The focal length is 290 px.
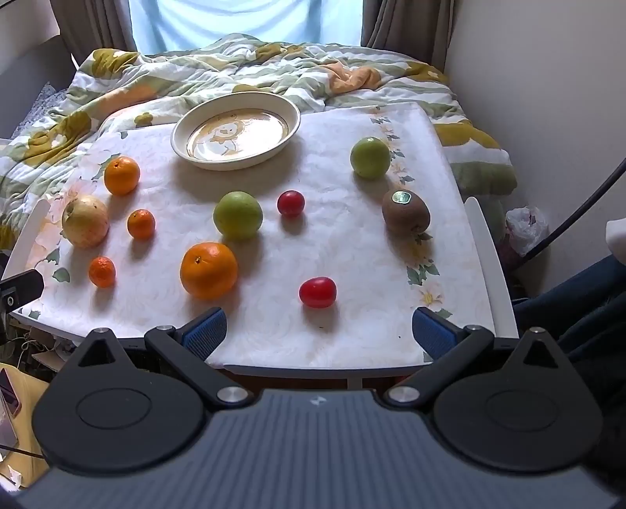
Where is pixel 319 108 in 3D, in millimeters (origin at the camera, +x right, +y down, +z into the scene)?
(8, -384, 789)

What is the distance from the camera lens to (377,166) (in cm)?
35.5

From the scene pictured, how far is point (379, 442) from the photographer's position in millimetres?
42

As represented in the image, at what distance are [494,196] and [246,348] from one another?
0.622 metres

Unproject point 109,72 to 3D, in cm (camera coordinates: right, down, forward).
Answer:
(-84.4, -68.6, 81.5)

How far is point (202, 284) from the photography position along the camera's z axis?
0.249 meters

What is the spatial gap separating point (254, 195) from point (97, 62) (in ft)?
3.905

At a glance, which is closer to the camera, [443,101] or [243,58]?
[443,101]

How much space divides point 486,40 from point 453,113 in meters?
0.418

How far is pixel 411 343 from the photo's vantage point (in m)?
0.252

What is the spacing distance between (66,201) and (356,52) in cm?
123.7

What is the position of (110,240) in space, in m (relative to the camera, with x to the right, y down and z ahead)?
(-0.269, -0.001, 0.313)

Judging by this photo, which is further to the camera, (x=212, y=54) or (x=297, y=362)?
(x=212, y=54)

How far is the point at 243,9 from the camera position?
1152mm

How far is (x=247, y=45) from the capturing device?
106.5 cm

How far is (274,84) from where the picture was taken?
90.1 cm

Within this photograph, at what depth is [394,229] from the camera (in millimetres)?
315

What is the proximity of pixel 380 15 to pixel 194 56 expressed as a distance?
896 mm

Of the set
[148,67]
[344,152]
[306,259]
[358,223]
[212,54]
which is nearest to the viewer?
[306,259]

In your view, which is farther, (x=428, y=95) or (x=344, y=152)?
(x=428, y=95)

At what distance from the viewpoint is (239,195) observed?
11.48 inches

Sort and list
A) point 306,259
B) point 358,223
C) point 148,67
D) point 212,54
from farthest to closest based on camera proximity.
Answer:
point 212,54 > point 148,67 > point 358,223 > point 306,259

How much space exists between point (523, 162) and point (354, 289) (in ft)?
2.701
